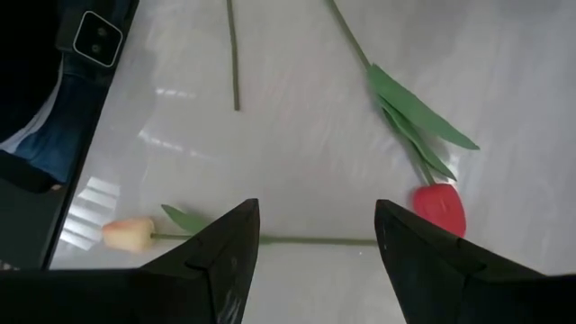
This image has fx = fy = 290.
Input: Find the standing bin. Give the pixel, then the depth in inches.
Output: This photo doesn't show any standing bin.
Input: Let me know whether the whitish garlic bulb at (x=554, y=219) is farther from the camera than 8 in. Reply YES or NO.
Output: I don't see the whitish garlic bulb anywhere in the frame.
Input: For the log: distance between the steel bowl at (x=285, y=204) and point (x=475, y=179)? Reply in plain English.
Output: No steel bowl in view, so I can't say.
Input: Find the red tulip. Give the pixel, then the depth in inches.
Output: (x=439, y=208), 8.6 in
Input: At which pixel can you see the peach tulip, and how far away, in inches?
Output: (x=127, y=234), 10.5 in
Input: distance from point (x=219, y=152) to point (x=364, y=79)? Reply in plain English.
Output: Best guess: 6.0 in.
